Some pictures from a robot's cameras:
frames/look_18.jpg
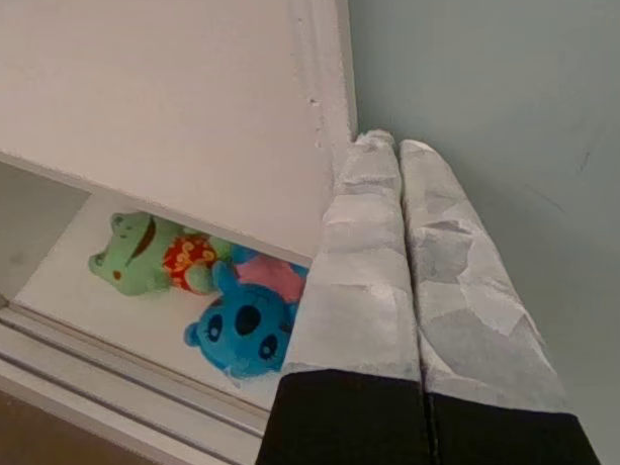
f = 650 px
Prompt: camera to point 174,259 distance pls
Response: roughly 89 cm

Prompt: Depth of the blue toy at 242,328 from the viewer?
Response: roughly 83 cm

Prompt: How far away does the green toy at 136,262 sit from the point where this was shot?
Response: roughly 89 cm

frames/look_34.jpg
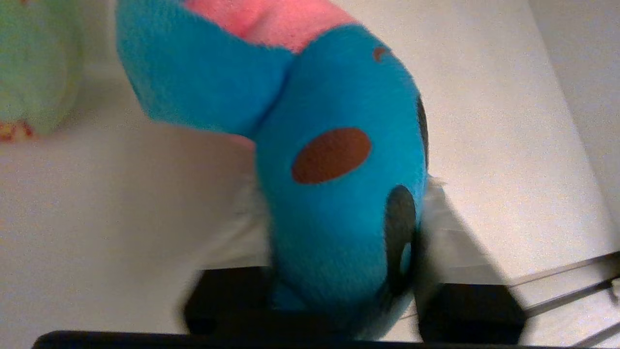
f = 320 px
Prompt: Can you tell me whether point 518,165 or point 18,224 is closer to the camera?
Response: point 18,224

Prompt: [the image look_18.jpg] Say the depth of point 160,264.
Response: roughly 90 cm

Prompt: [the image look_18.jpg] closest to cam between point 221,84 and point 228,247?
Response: point 221,84

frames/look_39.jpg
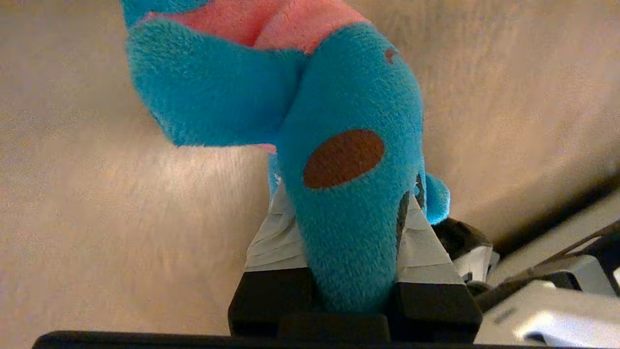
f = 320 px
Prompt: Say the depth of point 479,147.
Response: roughly 95 cm

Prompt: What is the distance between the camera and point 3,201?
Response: roughly 40 cm

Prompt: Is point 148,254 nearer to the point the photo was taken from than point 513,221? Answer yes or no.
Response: yes

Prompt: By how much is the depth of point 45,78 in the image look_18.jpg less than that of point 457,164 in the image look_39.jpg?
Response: 43 cm

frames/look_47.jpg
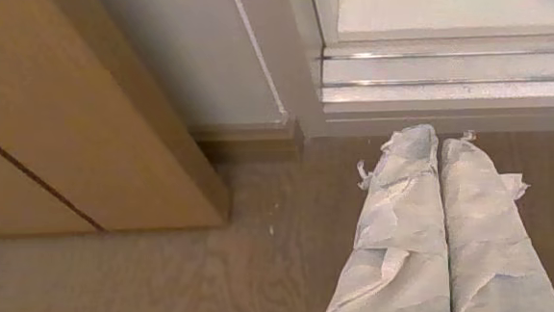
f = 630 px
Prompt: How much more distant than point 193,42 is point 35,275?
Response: roughly 19 cm

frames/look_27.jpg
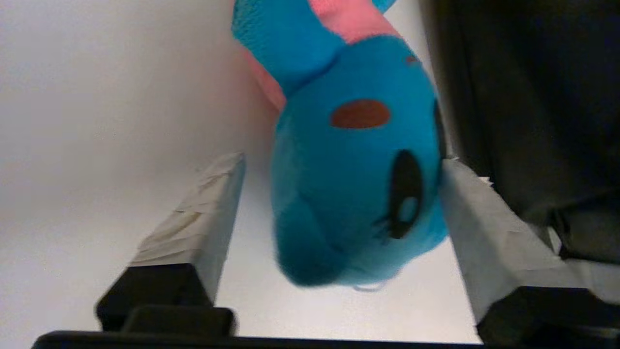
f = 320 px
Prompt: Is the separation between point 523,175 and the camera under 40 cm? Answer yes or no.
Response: yes

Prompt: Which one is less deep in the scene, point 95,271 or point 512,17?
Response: point 95,271

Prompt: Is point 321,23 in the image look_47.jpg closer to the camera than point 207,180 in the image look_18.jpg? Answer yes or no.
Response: no

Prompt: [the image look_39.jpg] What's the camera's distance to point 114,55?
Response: roughly 38 cm

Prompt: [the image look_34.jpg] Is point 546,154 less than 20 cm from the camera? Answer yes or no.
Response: no

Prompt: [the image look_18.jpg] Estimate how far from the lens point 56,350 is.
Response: roughly 93 cm

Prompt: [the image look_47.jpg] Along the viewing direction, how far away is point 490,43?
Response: roughly 79 cm

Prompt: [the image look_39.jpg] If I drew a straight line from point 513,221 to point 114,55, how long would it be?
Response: roughly 88 cm

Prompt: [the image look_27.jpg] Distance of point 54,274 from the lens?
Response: roughly 14 cm

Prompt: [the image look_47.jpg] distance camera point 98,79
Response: roughly 52 cm

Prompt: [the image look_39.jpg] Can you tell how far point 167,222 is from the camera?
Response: roughly 54 cm

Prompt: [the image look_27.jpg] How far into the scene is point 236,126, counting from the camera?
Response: roughly 19 cm

